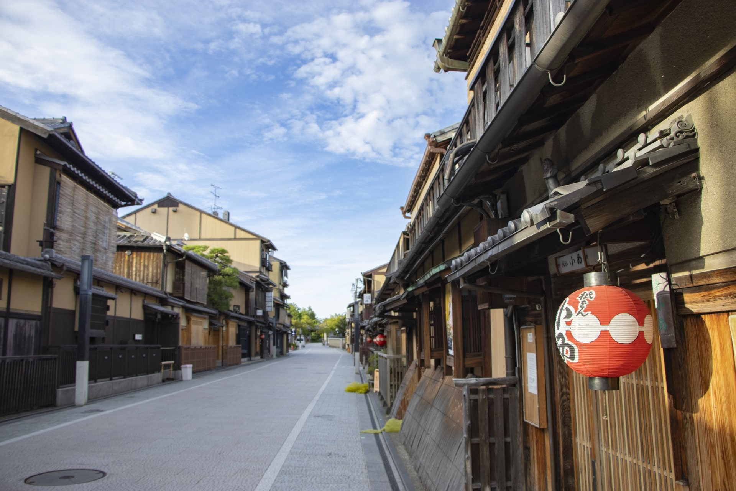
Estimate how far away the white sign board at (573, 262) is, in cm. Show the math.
Opposite edges: (556, 266), (585, 258)
True size ≈ 31.2 cm
Size in the image = √((585 − 556)² + (266 − 258)²) = 30 px
Focal length ≈ 510 px
Distance from the camera = focal length × true size ÷ size in the image = 510 × 31.2 ÷ 30 = 530.4 cm
